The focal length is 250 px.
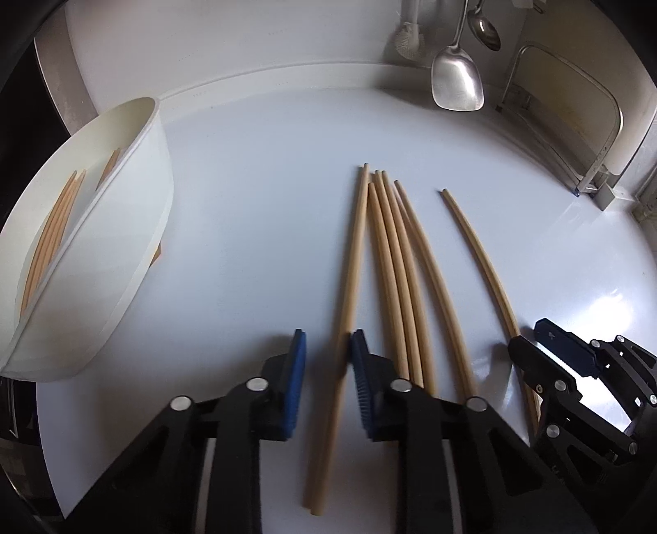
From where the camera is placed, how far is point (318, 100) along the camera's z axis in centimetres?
26.3

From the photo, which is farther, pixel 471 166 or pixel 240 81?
pixel 240 81

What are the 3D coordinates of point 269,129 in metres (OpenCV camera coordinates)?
(-0.061, -0.153, 0.229)

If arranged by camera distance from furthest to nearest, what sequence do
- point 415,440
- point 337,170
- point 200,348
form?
point 337,170, point 200,348, point 415,440

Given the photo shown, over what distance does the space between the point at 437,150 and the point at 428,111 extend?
0.105 m

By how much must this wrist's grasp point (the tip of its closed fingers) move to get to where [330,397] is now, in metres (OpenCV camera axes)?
(0.002, 0.027, -0.014)

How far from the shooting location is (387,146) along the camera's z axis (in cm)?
21.3

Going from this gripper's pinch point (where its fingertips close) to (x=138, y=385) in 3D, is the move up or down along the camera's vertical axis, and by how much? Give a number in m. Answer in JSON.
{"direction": "down", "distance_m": 0.034}

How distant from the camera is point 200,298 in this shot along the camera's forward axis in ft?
0.463

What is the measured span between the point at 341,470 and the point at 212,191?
0.213m

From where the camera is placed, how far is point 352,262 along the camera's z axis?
0.494 ft

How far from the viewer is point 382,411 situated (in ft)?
0.234

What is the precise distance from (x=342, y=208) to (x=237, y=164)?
0.352 feet

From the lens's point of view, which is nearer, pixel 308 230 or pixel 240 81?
pixel 308 230

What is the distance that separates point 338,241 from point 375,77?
11.75 inches

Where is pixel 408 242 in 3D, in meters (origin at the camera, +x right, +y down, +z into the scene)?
(0.052, -0.021, 0.156)

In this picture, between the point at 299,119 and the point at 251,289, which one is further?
the point at 299,119

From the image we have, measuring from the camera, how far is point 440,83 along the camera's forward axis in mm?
227

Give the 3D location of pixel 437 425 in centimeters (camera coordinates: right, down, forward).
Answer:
(3.1, 4.3, 5.8)

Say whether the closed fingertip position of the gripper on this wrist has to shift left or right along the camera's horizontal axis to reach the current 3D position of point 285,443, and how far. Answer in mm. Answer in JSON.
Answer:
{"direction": "left", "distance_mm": 21}

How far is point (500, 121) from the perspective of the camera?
0.916ft

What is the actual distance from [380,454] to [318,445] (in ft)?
0.104

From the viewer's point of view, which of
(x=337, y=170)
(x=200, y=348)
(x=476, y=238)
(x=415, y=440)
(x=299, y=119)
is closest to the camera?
(x=415, y=440)

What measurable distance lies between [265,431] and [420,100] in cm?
39.3

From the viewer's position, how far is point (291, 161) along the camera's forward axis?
0.200 metres

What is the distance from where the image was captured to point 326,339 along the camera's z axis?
0.131 meters

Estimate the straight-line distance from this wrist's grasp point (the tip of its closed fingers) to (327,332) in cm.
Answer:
0.5
